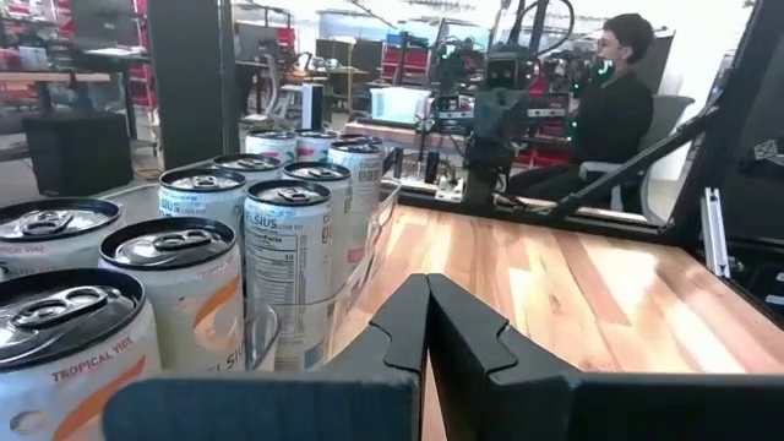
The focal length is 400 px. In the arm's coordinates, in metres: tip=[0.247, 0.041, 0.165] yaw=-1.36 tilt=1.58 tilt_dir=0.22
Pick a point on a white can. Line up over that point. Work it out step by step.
White can: at (55, 230)
Where the gripper would land: below the picture
Error right in the picture ≈ -0.176 m
Error up in the picture ≈ 0.082 m
Picture right, in the arm's axes = (cos(yaw), sin(yaw)) = (cos(-1.36), sin(-1.36)) = (0.209, -0.978)
Picture up, in the arm's axes = (-sin(yaw), cos(yaw)) = (0.978, 0.209)
Move = error right * picture right + error up * picture up = -0.176 * (0.209, -0.978) + 0.082 * (0.978, 0.209) = (0.043, 0.189) m
Goal = tip + move = (0.247, 0.041) + (0.043, 0.189) = (0.290, 0.230) m
Length of the move = sqrt(0.043^2 + 0.189^2) = 0.194 m
Already lined up (within 0.02 m)? 0.194 >= 0.02, so no
